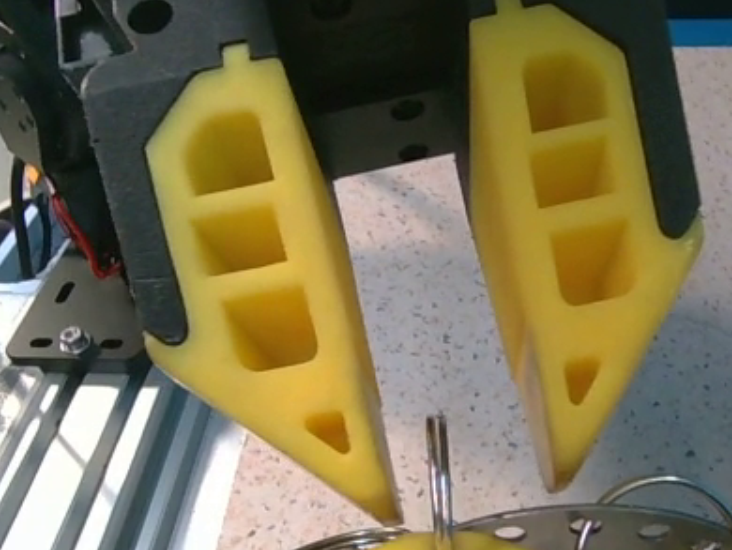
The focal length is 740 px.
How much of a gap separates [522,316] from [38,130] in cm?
28.6

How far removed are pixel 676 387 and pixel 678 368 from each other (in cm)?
1.2

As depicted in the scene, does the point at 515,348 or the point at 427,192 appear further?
the point at 427,192

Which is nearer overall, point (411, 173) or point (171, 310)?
point (171, 310)

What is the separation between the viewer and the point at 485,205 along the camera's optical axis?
119 millimetres

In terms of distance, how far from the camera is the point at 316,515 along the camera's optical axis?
11.46 inches

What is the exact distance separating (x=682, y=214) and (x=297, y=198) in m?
0.051

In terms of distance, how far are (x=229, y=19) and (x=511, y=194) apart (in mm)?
46

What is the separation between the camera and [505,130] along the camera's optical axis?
98 millimetres

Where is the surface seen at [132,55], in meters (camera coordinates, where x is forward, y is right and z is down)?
(0.104, -0.032, -0.030)

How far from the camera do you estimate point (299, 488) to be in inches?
11.84

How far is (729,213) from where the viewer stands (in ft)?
1.338

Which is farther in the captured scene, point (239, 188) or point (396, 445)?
point (396, 445)

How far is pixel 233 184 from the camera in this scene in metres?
0.107

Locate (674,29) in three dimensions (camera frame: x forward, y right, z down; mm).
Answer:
(607, 262, -209)

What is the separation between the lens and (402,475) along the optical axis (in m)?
0.301

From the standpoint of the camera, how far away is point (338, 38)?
0.403 feet
